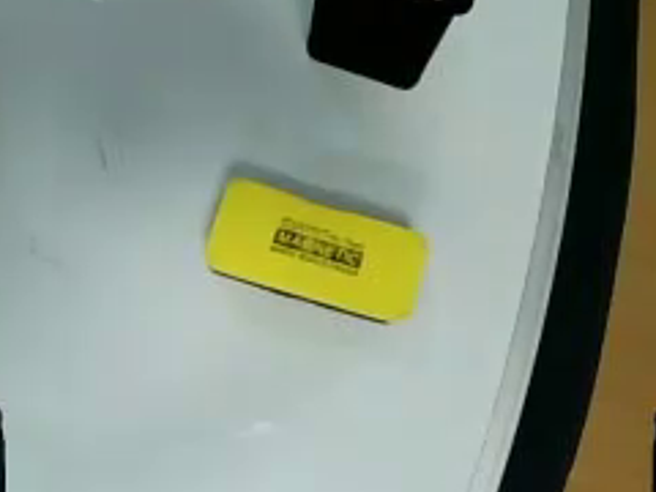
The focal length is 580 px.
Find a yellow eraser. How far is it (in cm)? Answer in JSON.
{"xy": [274, 239], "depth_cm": 28.7}
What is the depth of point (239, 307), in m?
0.302
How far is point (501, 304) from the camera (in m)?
0.316
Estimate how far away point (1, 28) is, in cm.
33.4
